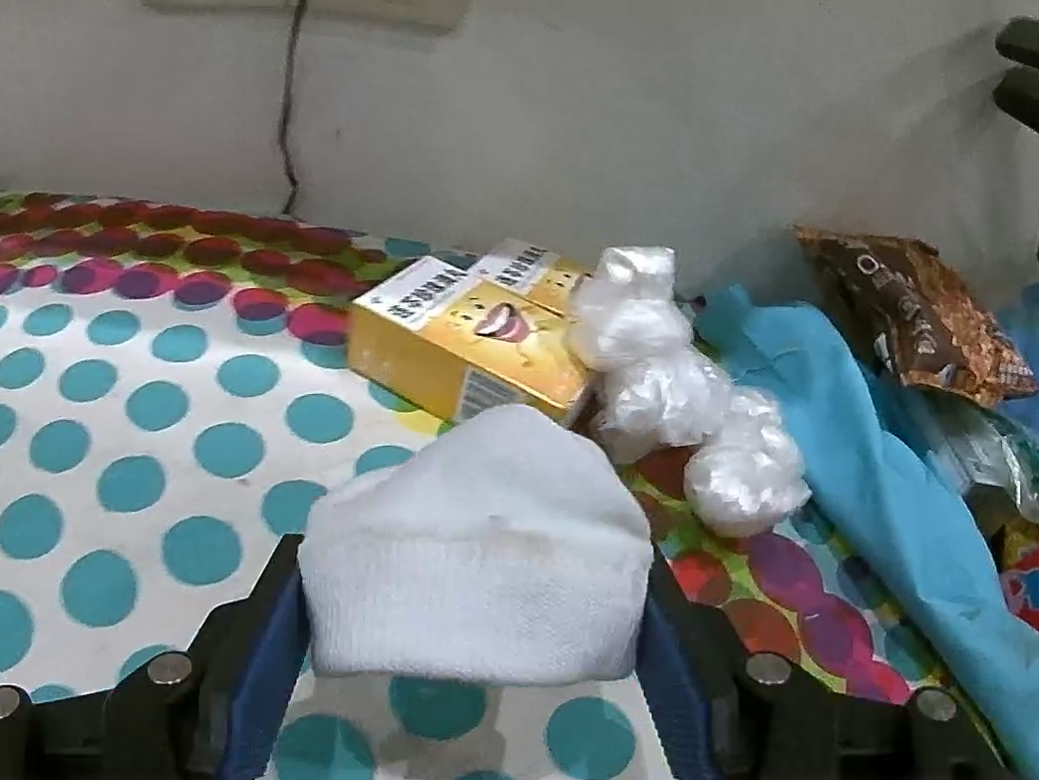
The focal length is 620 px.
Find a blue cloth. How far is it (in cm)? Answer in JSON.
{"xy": [827, 418], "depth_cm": 22.6}
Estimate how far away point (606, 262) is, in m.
0.204
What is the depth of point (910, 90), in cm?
25.0
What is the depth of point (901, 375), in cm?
22.2
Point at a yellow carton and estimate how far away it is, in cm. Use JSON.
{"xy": [445, 337], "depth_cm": 20.9}
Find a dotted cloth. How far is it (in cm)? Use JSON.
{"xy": [29, 459], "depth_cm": 16.6}
